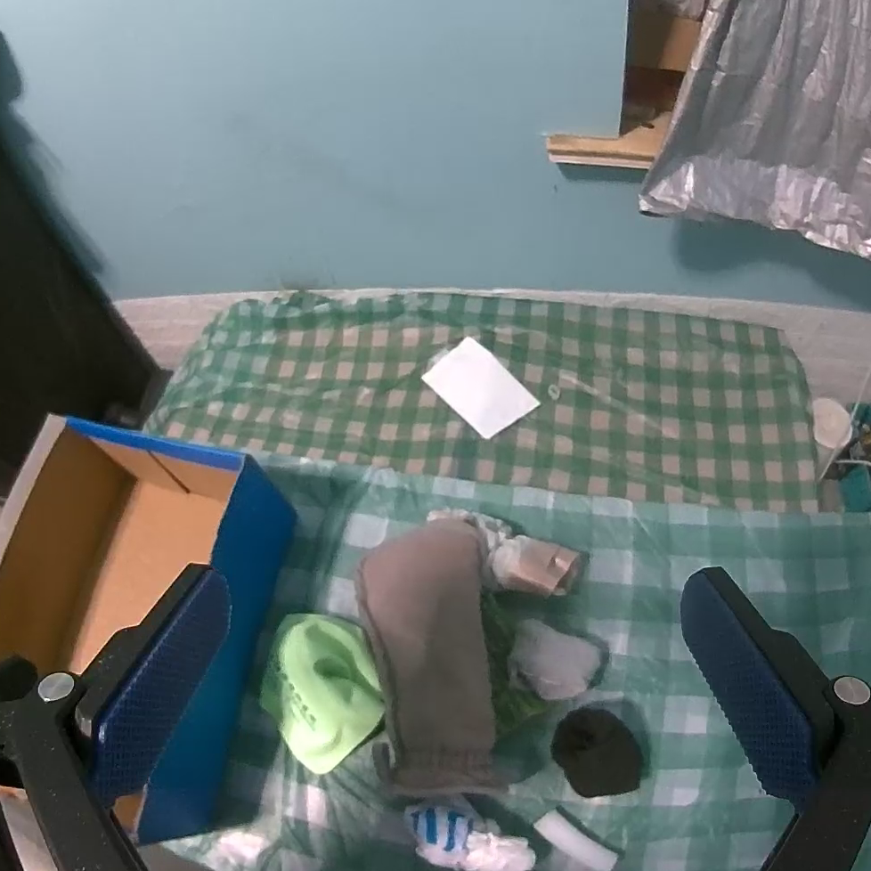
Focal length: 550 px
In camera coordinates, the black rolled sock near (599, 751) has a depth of 31 cm.
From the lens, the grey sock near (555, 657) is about 35 cm away.
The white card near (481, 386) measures 12 cm across.
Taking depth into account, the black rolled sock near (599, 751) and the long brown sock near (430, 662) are 13 cm apart.
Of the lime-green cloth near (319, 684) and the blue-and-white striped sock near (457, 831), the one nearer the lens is the blue-and-white striped sock.
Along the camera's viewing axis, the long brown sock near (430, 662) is 34 cm out.
